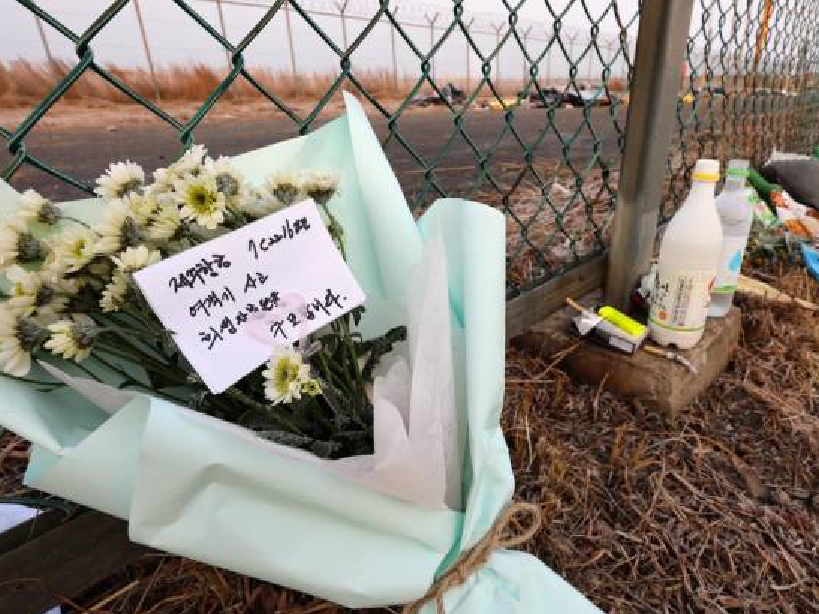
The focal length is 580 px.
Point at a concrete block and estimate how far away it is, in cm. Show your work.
Location: (641, 364)
Endpoints: (515, 346), (725, 367)
Apparent span = √((725 − 515)² + (367 − 346)²) = 211 px
Actual span ≈ 28.0 cm
Distance = focal length × actual span ÷ apparent span = 580 × 28.0 ÷ 211 = 77.0 cm
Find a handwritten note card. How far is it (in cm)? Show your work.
Location: (250, 292)
Endpoints: (166, 328), (340, 256)
Apparent span = √((340 − 166)² + (328 − 256)²) = 188 px
Actual span ≈ 11.1 cm
Distance = focal length × actual span ÷ apparent span = 580 × 11.1 ÷ 188 = 34.2 cm
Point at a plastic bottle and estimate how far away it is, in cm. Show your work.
Location: (687, 264)
Endpoints: (671, 345), (708, 159)
Apparent span = √((708 − 671)² + (345 − 159)²) = 190 px
Actual span ≈ 22.5 cm
Distance = focal length × actual span ÷ apparent span = 580 × 22.5 ÷ 190 = 68.7 cm
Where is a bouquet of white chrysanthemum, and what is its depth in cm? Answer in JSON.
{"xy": [117, 325], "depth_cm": 34.3}
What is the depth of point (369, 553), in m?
0.369
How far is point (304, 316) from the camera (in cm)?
35.6
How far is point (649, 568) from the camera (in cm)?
57.3
